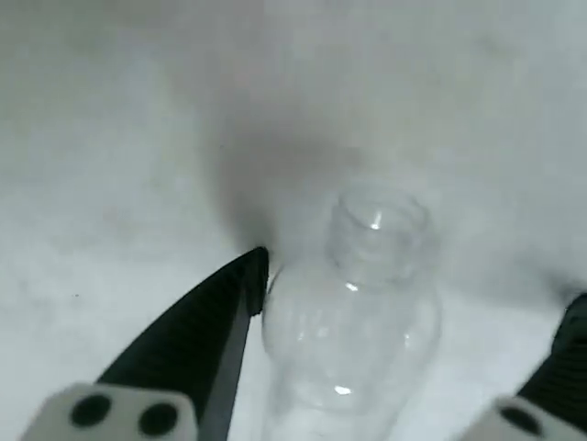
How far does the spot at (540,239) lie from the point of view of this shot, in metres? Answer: About 0.127 m
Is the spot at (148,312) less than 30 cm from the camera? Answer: Yes
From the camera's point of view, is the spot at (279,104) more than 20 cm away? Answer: No
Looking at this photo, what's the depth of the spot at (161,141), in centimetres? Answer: About 12.8 cm
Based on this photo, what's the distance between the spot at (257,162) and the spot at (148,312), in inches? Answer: About 3.2 in
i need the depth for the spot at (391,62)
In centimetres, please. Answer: About 10.7 cm
